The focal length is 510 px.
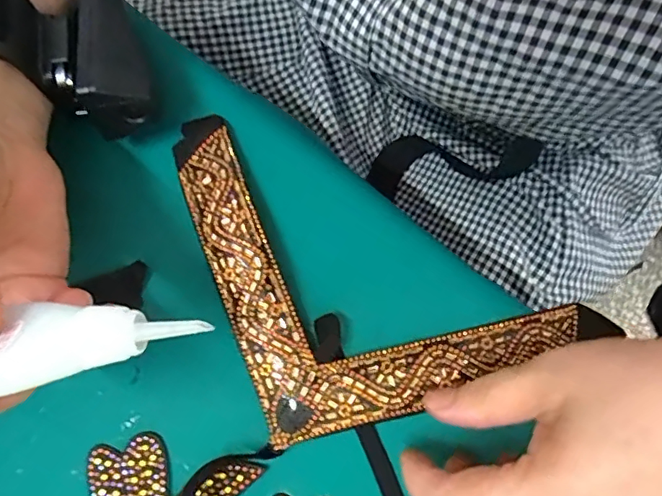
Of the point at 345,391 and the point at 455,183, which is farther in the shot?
the point at 455,183

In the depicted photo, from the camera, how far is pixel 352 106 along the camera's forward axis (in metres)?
0.441

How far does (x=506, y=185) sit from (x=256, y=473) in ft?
0.937

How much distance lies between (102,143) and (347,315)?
142 mm

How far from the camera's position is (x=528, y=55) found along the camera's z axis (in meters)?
0.215

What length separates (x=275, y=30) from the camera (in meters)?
0.419

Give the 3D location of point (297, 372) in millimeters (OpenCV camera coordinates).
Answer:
(-15, 55, 228)

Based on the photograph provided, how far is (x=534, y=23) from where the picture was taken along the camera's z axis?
0.676 ft

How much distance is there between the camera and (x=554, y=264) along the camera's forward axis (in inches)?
14.72

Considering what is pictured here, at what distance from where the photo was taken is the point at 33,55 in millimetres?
216

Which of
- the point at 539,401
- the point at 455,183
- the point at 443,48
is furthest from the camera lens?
the point at 455,183

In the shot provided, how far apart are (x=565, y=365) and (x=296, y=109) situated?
316 mm

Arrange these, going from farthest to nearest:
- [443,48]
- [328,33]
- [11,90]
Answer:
[328,33] → [443,48] → [11,90]

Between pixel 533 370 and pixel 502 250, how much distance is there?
20.5 cm

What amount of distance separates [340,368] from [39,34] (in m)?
0.194

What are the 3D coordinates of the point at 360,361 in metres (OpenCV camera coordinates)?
(0.013, 0.051, 0.230)

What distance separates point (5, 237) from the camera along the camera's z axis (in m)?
0.191

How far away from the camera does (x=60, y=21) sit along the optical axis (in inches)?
8.94

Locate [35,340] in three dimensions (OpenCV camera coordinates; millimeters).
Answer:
(-82, 26, 143)

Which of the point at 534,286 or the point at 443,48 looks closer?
the point at 443,48

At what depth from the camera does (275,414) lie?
0.228 meters

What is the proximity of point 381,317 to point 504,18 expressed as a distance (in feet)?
0.454

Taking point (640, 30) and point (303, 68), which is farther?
point (303, 68)
